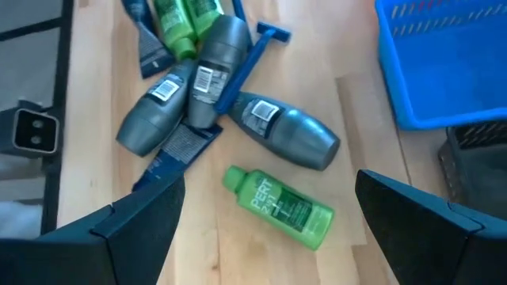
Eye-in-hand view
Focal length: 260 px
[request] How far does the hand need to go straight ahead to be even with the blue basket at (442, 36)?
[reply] Approximately 0.166 m
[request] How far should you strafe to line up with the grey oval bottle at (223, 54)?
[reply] 0.039 m left
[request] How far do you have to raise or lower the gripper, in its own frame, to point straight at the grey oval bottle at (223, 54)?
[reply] 0.047 m up
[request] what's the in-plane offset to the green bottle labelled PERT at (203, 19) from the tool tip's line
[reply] 0.063 m left, 0.081 m up
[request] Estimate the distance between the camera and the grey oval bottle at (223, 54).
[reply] Approximately 0.245 m
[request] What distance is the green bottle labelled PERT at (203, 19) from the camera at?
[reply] Approximately 0.273 m
